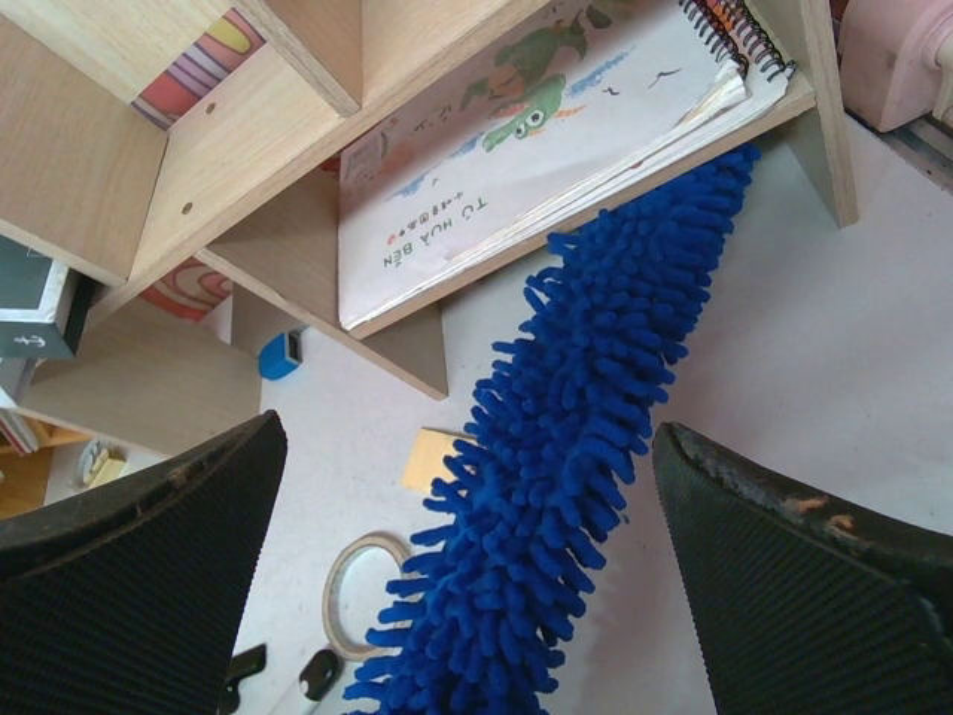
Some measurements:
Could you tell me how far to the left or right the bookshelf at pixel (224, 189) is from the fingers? left 13.9cm
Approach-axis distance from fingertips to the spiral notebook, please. 26.3cm
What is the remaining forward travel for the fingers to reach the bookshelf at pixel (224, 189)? 19.7cm
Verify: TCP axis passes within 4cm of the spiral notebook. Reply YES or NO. NO
